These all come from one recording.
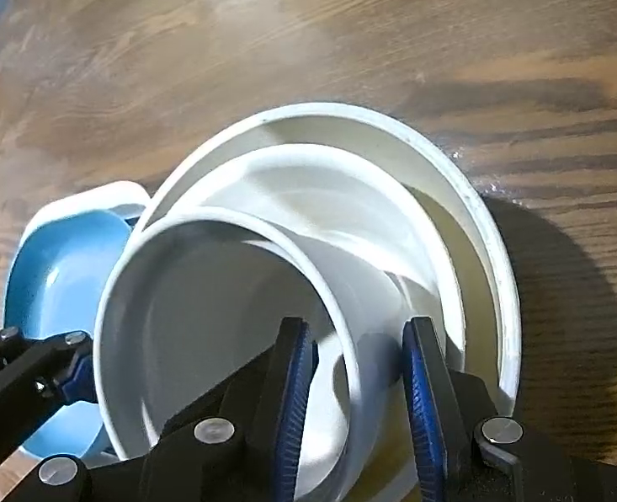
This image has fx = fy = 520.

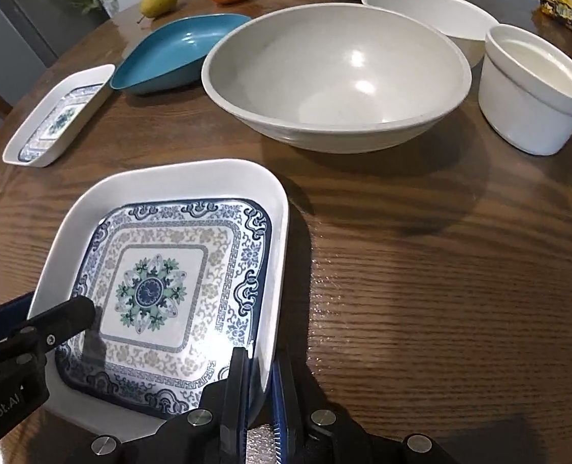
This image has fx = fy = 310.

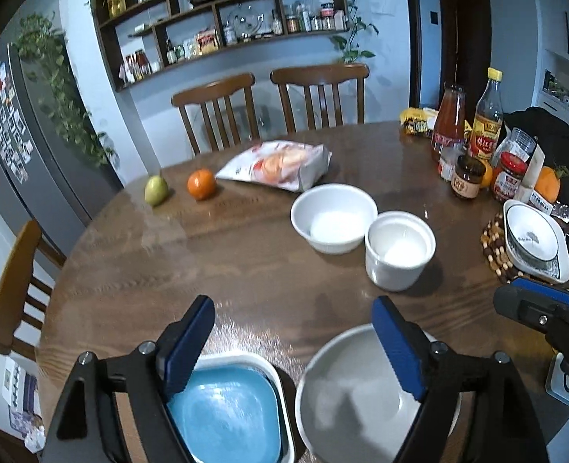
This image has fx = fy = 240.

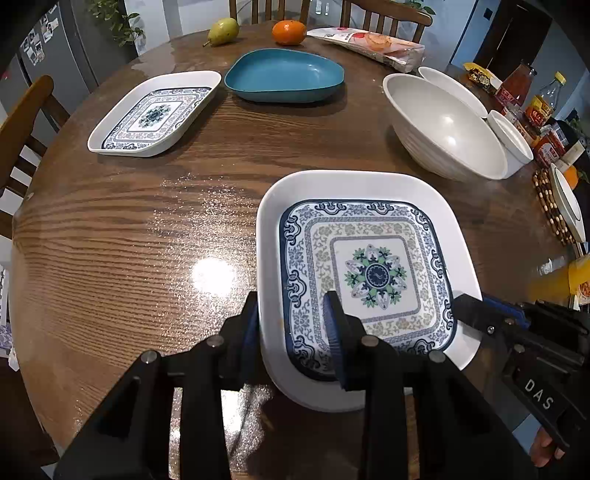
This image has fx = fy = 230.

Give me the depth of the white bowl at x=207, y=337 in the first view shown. The camera is 6.1 in from the white bowl at x=207, y=337 in the first view shown.
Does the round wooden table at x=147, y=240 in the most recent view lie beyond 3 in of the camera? yes
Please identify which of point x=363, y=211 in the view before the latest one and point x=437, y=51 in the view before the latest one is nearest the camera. It's point x=363, y=211 in the view before the latest one.
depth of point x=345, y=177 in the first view Somewhere near 5.7 in.
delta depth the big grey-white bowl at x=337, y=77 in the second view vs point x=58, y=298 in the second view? Around 1.8 in, I think.
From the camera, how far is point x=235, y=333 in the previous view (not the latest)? The camera is 10.6 in from point x=235, y=333 in the previous view (not the latest).
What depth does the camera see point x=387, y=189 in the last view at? I'd estimate 6.4 in.
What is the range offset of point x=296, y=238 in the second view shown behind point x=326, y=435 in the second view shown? By about 3.7 in.
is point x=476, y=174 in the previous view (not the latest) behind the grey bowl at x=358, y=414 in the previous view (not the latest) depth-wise yes
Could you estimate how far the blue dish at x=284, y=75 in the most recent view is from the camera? Maybe 9.2 in.
